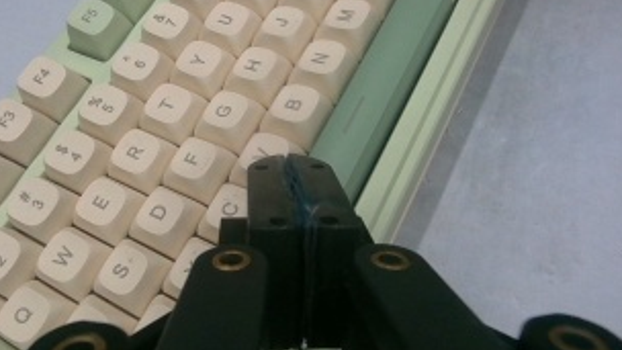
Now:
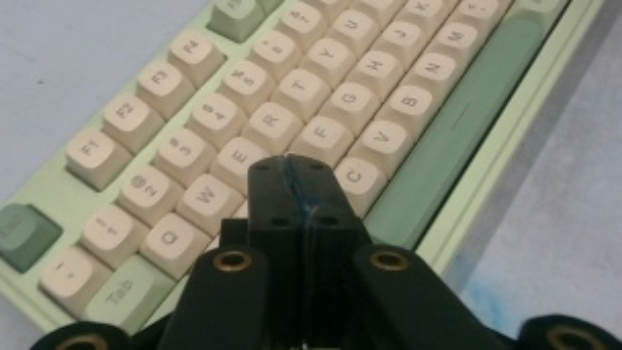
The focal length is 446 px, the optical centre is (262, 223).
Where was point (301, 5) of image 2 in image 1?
[167, 5]
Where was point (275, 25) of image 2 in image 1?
[139, 34]
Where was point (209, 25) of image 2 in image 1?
[70, 44]
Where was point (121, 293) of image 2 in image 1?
out of view
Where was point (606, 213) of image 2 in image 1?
[549, 202]
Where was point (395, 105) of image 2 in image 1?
[278, 112]
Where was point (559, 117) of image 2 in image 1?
[487, 91]
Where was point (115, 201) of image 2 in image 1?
out of view
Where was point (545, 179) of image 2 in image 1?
[475, 169]
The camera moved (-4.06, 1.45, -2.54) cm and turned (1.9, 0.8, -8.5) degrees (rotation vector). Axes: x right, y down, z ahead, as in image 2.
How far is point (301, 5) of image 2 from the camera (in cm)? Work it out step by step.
In image 1: (167, 5)
Lens distortion: small
With the camera's turn undone = (167, 5) rotated by (-1.9, -0.8, 8.5) degrees = (194, 11)
Parallax in x = 194 - 301 = -107 px
Pixels from centre = 194 - 262 = -68 px
Depth = (focal length * move right - pixels from centre * move ahead) / parallax = (446 * (-4.06) - (-68) * (-2.54)) / (-107) = (-1810.76 - 172.72) / (-107) = -1983.48 / (-107) = 18.5 cm
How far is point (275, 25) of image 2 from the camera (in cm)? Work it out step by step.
In image 1: (139, 34)
Lens distortion: small
With the camera's turn undone = (139, 34) rotated by (-1.9, -0.8, 8.5) degrees = (162, 34)
Parallax in x = 162 - 275 = -113 px
Pixels from centre = 162 - 262 = -100 px
Depth = (focal length * move right - pixels from centre * move ahead) / parallax = (446 * (-4.06) - (-100) * (-2.54)) / (-113) = (-1810.76 - 254) / (-113) = -2064.76 / (-113) = 18.3 cm
